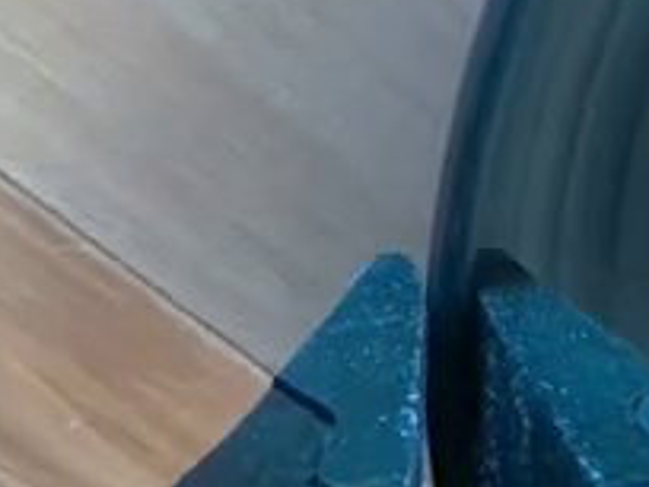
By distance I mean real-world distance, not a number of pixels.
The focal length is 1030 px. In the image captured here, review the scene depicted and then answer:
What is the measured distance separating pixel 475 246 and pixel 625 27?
39mm

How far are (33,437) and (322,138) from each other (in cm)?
11.0

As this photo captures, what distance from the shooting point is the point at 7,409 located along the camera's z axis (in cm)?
27.5

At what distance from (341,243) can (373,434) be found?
21.9 cm

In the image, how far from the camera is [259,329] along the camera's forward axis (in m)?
0.288

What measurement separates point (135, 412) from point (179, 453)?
1.8 centimetres

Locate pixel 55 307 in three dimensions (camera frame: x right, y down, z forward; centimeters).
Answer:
(-6.9, 1.6, 27.0)

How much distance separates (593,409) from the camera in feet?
0.235

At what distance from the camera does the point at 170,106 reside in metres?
0.261

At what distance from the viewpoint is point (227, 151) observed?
0.884ft

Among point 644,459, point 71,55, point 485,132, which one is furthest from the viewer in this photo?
point 71,55

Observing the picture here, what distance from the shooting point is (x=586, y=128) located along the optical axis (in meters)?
0.122

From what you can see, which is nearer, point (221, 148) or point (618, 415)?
point (618, 415)

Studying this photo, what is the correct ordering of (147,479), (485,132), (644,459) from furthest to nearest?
(147,479)
(485,132)
(644,459)

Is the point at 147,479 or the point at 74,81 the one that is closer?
the point at 74,81

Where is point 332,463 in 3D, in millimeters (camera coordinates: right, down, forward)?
(1, 13, 65)

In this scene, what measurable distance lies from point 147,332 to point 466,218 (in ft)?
0.631

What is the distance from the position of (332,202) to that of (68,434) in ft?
0.306

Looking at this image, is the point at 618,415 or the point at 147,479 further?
the point at 147,479

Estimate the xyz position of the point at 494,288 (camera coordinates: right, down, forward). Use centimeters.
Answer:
(1.5, 0.4, 9.4)

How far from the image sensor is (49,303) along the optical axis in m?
0.269

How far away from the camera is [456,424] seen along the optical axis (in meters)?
0.096

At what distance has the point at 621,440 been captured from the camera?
0.221ft
